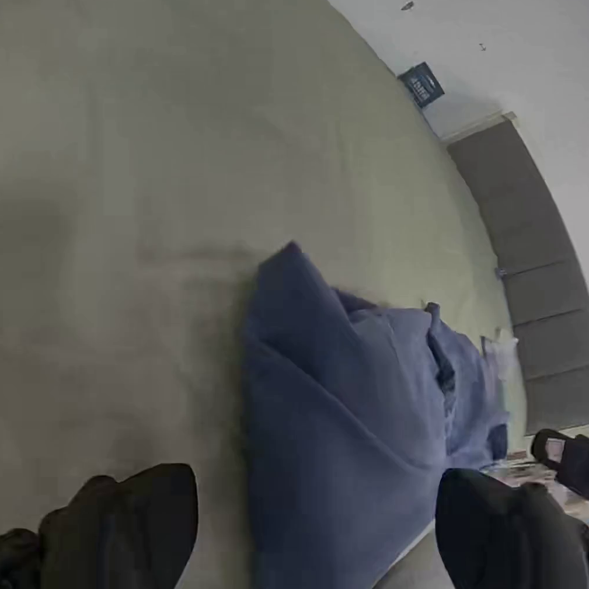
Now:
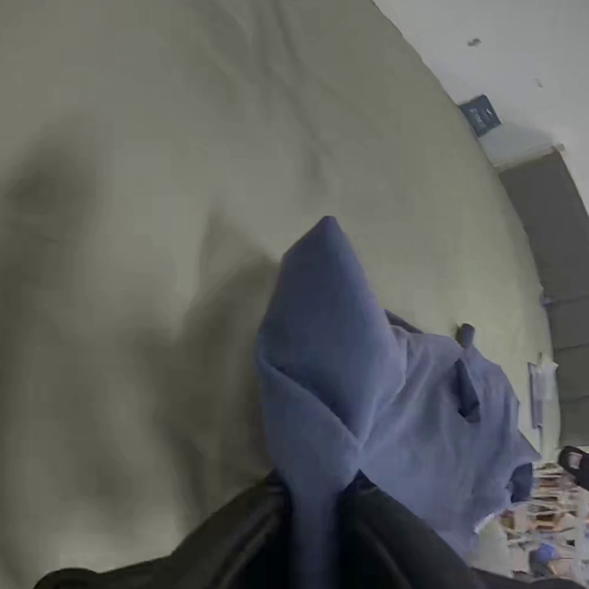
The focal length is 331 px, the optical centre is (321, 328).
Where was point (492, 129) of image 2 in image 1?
[435, 99]
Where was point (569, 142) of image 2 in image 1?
[520, 110]
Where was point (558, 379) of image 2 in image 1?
[520, 355]
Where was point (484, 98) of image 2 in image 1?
[424, 67]
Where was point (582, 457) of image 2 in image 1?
[565, 445]
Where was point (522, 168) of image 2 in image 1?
[471, 139]
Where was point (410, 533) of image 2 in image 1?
on the gripper
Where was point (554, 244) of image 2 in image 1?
[507, 213]
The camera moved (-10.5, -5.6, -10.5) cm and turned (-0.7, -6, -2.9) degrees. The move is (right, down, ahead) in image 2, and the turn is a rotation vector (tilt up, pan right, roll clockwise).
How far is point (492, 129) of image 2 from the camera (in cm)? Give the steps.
In image 1: (435, 99)
Lens distortion: too large to triangulate
Depth: about 105.1 cm
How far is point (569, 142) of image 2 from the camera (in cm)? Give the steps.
In image 1: (520, 110)
Lens distortion: too large to triangulate
Depth: about 101.8 cm
